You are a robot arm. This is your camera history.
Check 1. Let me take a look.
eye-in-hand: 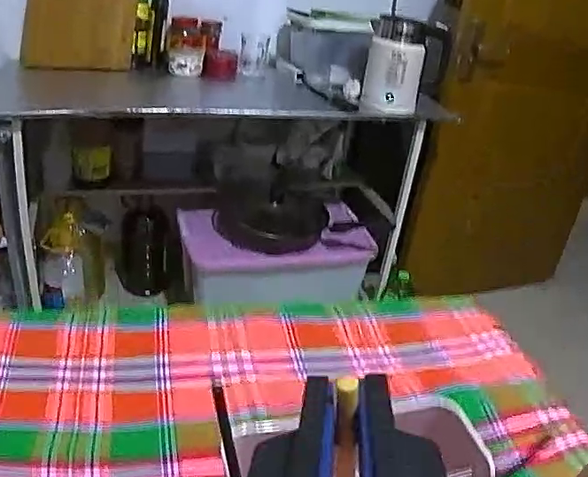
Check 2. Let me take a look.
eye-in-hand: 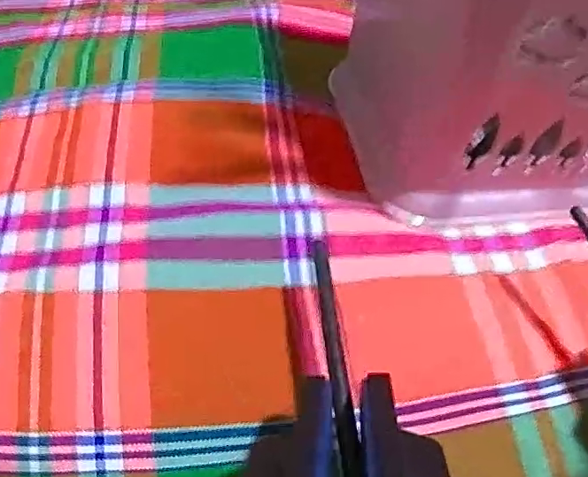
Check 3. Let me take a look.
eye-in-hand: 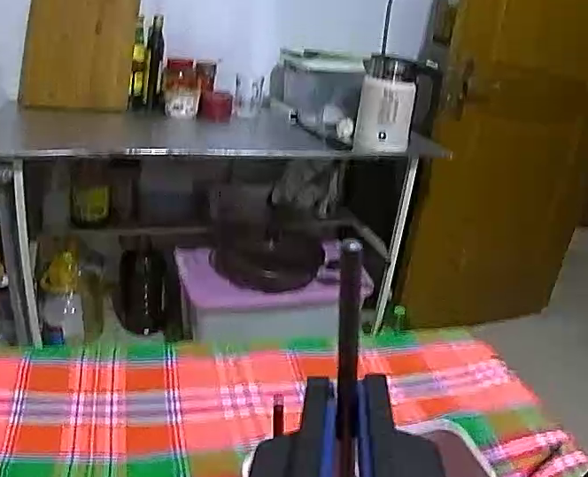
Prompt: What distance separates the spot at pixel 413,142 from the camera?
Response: Around 1.5 meters

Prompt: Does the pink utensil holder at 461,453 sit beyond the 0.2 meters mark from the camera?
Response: Yes

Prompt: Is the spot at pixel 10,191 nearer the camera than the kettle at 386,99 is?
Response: Yes

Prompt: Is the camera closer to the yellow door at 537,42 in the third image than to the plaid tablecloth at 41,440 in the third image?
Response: No

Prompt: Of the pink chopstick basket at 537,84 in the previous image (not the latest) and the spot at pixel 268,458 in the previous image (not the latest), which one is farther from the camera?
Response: The pink chopstick basket at 537,84 in the previous image (not the latest)

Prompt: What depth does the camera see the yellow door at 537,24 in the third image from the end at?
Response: Around 1.5 meters

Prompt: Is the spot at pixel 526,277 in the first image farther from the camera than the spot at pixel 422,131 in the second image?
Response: Yes

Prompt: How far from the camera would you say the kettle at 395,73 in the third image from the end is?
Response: Around 1.3 meters

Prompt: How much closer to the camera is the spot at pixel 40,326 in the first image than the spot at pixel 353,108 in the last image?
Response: 1.0 meters

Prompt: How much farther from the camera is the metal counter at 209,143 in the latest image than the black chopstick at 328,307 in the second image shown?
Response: 1.1 meters

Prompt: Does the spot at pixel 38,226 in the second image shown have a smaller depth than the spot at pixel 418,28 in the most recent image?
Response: Yes

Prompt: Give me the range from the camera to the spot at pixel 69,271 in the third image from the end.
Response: Around 1.4 meters

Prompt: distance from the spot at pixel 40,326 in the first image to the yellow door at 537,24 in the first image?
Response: Around 1.6 meters

